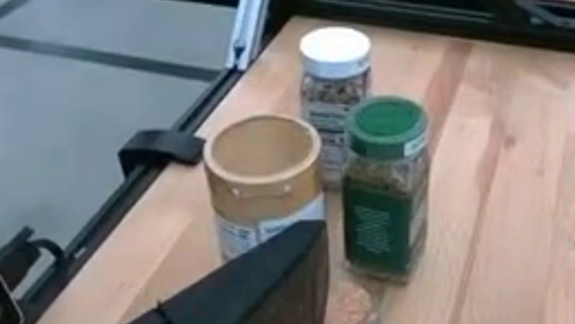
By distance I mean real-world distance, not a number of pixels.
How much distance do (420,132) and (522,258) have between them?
0.126m

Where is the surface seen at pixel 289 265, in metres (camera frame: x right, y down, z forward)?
(0.001, 0.012, 0.089)

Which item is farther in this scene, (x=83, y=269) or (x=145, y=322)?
(x=83, y=269)

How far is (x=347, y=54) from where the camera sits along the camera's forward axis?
1.461 feet

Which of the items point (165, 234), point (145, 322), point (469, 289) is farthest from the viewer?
point (165, 234)

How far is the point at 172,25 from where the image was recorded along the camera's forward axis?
251.6 cm

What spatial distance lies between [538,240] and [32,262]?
30.6 centimetres

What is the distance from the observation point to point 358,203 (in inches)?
15.95

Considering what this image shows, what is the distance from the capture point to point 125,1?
2.678 m

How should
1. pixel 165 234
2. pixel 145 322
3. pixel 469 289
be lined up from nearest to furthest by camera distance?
pixel 145 322 → pixel 469 289 → pixel 165 234

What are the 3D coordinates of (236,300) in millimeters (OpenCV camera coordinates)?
(-5, 15, 79)

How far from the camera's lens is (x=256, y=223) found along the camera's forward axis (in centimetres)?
36.4

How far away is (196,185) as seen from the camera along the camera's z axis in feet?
1.736

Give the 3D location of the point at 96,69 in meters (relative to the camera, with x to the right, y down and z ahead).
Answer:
(-0.565, -0.284, 2.324)

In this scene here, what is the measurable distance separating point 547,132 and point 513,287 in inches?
6.59

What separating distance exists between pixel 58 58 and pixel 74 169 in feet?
1.978

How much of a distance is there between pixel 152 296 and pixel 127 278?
0.023 m

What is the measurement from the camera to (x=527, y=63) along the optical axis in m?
0.623

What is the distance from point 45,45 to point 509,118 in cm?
215.9

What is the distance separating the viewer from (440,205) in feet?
1.599

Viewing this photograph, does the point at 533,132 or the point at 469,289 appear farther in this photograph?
the point at 533,132

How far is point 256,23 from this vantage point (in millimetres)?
656

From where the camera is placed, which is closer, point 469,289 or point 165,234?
point 469,289
